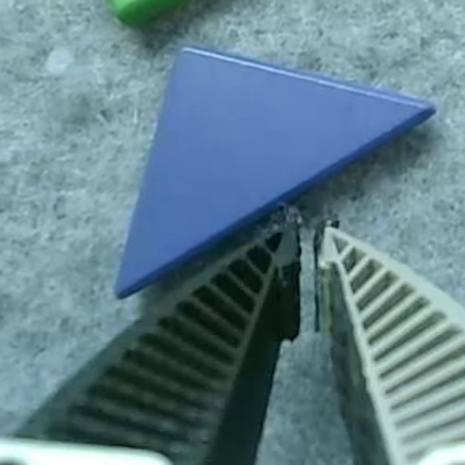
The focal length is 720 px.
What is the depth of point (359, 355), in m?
0.093
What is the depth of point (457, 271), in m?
0.131
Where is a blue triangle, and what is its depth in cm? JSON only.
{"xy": [250, 145], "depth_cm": 12.7}
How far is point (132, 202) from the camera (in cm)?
13.8
